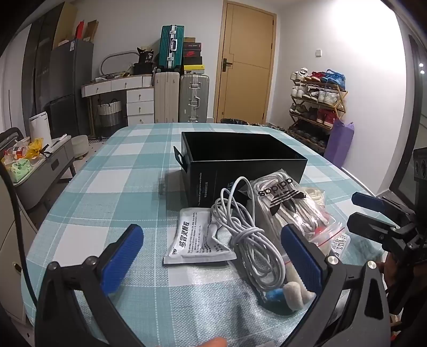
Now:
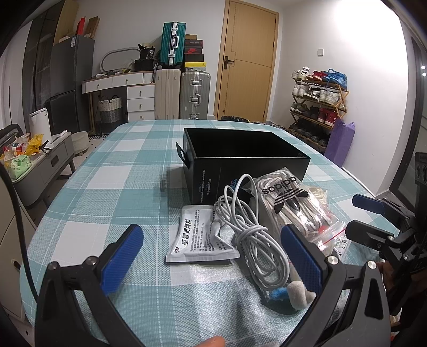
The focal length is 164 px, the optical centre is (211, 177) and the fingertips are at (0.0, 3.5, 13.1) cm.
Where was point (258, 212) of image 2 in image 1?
[254, 214]
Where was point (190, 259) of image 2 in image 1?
[187, 260]
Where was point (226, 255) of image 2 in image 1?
[222, 256]
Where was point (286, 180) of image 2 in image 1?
[282, 181]
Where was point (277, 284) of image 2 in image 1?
[273, 285]
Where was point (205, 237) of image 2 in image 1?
[202, 239]
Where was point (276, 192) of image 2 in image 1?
[272, 194]
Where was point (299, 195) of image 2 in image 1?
[295, 197]
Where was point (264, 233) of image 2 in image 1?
[260, 235]
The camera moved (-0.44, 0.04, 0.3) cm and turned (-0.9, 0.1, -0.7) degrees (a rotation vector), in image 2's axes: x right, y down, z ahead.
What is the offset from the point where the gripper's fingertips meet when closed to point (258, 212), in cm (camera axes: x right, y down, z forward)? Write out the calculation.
Match in image 1: (254, 214)
Lens distortion: small
Corrected for the turn = (254, 214) rotated by (0.9, -0.1, 0.7) degrees = (253, 212)
Disparity in x = 253 - 258 = -5 px, too small to triangulate
Depth by eye ≈ 18.4 cm
Right of the camera ≈ 5.4 cm
Down from the camera ≈ 4.1 cm
Offset = (right, down, depth) - fingertips = (5.4, 4.1, 18.4) - (0.0, 3.5, 13.1) = (5.4, 0.6, 5.3) cm
Is that point where the fingertips would close? no
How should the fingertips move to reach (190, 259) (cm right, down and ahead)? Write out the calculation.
Match in image 1: (187, 260)
Lens distortion: too large to triangulate
Depth by eye ≈ 14.1 cm
Right of the camera ≈ -2.1 cm
Down from the camera ≈ 7.7 cm
Offset = (right, down, depth) - fingertips = (-2.1, 7.7, 14.1) - (0.0, 3.5, 13.1) = (-2.1, 4.2, 1.0) cm
Is that point where the fingertips would close? no
